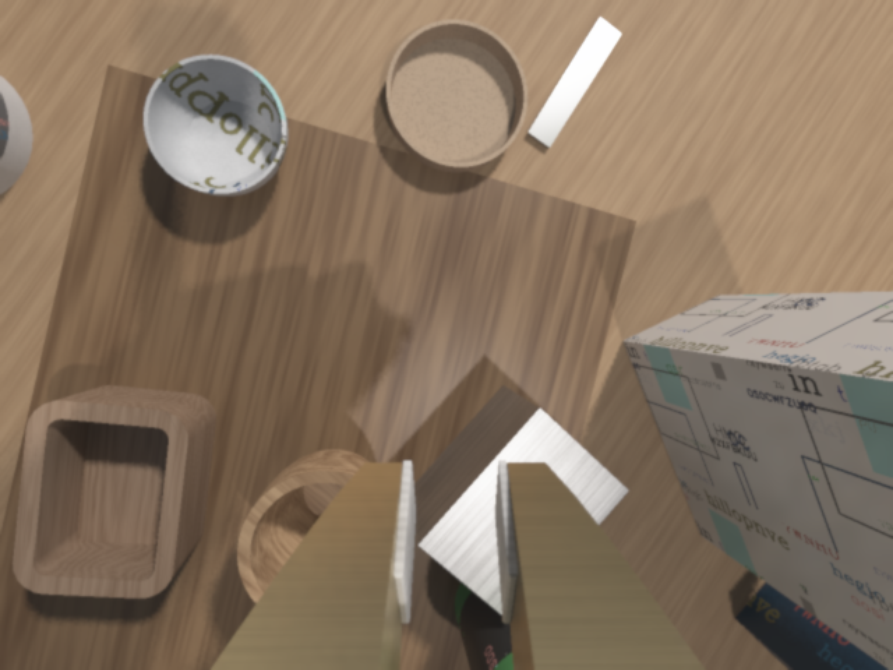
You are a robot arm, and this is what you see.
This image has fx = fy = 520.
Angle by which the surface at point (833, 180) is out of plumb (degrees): 90
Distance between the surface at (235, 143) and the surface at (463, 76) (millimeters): 110
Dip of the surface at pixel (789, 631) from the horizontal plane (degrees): 90
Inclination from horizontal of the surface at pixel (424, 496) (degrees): 90
